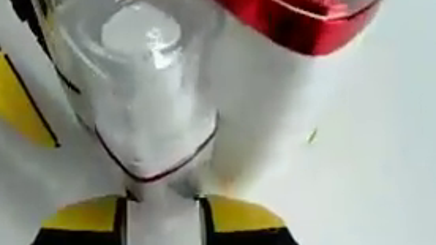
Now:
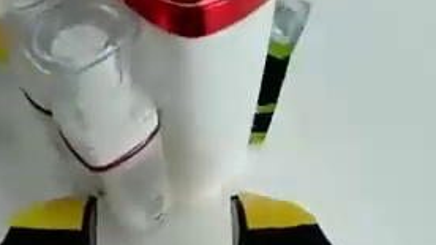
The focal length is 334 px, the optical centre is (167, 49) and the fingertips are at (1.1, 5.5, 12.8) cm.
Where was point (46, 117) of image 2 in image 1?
[76, 97]
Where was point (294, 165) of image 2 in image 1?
[326, 177]
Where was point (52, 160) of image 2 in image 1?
[81, 149]
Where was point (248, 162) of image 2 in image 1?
[288, 169]
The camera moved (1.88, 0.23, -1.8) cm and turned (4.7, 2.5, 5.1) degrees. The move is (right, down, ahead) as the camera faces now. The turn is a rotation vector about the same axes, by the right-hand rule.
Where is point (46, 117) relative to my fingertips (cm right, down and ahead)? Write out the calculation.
Match in image 1: (76, 97)
Lens distortion: too large to triangulate
Depth: about 20.5 cm
Right of the camera: about -7.9 cm
Down from the camera: about 4.4 cm
Offset = (right, down, depth) - fingertips = (-7.9, 4.4, 20.5) - (1.1, 5.5, 12.8) = (-9.0, -1.1, 7.7) cm
Between the fingers? no
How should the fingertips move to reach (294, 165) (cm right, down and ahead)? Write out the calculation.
Match in image 1: (326, 177)
Lens distortion: too large to triangulate
Depth: about 16.8 cm
Right of the camera: about 7.1 cm
Down from the camera: about 6.4 cm
Offset = (right, down, depth) - fingertips = (7.1, 6.4, 16.8) - (1.1, 5.5, 12.8) = (6.0, 0.9, 4.0) cm
Between the fingers? no
